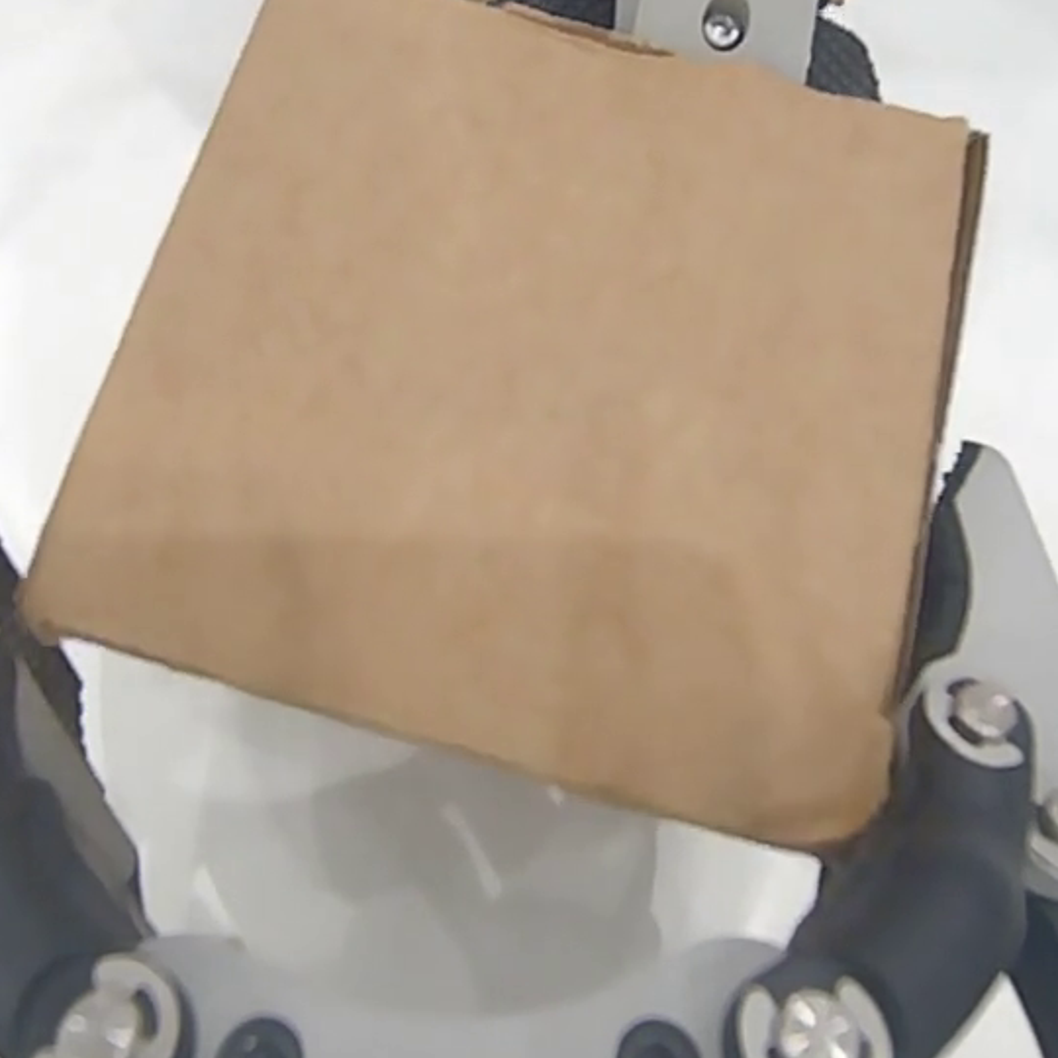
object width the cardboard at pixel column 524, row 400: 8 centimeters.
